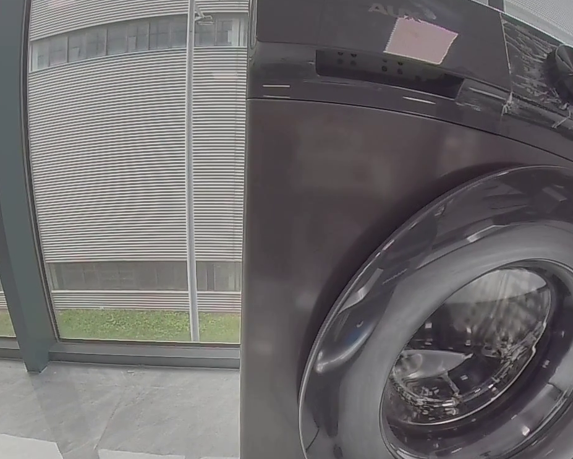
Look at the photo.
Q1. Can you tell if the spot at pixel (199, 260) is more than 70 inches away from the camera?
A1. No.

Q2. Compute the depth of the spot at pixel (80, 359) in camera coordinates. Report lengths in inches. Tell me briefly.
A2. About 38.5 inches from the camera.

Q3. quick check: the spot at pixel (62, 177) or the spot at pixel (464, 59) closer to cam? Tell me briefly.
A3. Pretty sure it's the spot at pixel (464, 59).

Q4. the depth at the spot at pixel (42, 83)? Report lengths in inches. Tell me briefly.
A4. Close to 35.1 inches.

